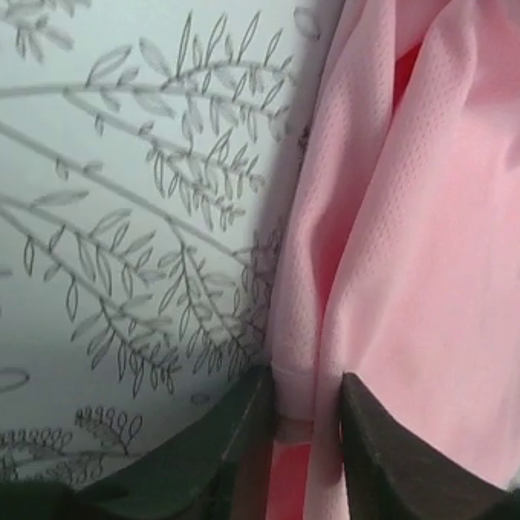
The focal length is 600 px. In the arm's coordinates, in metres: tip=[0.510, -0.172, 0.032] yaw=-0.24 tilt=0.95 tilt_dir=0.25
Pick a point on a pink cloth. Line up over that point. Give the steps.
Pink cloth: at (497, 195)
Spot straight below the gripper: (302, 383)
Offset right in the image: about 0.100 m
Offset up in the image: about 0.025 m
Image right, in the arm's axes = (cos(yaw), sin(yaw)) = (cos(-0.24), sin(-0.24)) = (0.971, -0.238)
Image up, in the arm's axes = (-sin(yaw), cos(yaw)) = (0.238, 0.971)
Move = offset right * image right + offset up * image up = 0.100 * (0.971, -0.238) + 0.025 * (0.238, 0.971) = (0.103, 0.000) m
Target = tip + move = (0.510, -0.172) + (0.103, 0.000) = (0.613, -0.172) m
Distance to move = sqrt(0.103^2 + 0.000^2) = 0.103 m
Lined up already (within 0.02 m)? 0.103 >= 0.02, so no
